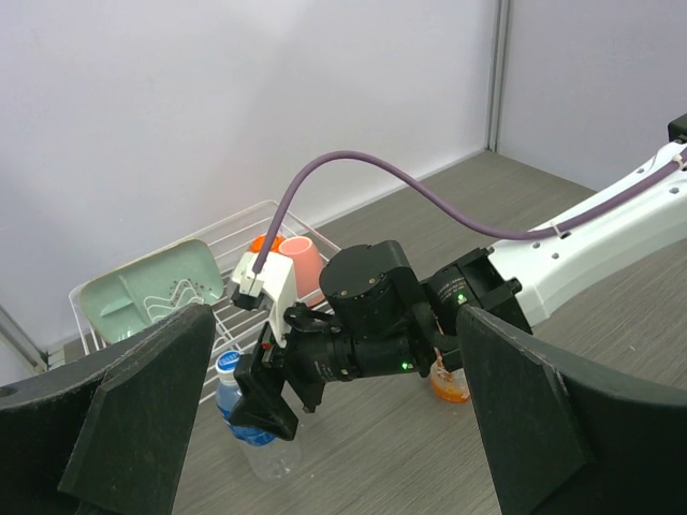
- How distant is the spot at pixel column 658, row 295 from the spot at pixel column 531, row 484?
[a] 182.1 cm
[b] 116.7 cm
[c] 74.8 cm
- [c]
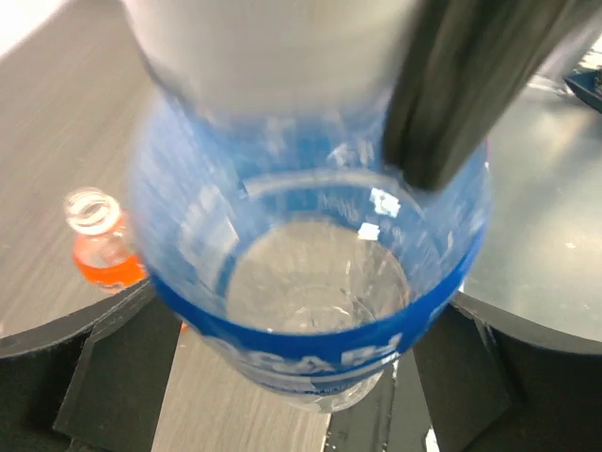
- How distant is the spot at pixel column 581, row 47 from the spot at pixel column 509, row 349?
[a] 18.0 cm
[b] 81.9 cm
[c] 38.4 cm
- [b]
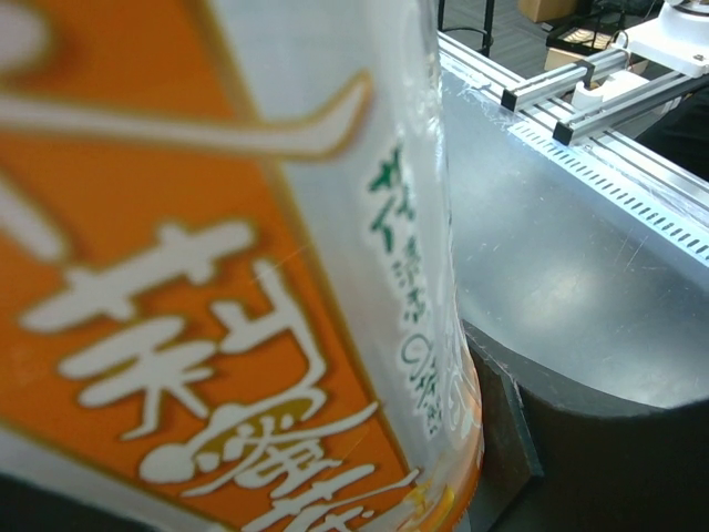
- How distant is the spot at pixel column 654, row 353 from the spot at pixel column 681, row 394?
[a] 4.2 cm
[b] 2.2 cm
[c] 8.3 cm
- [a]
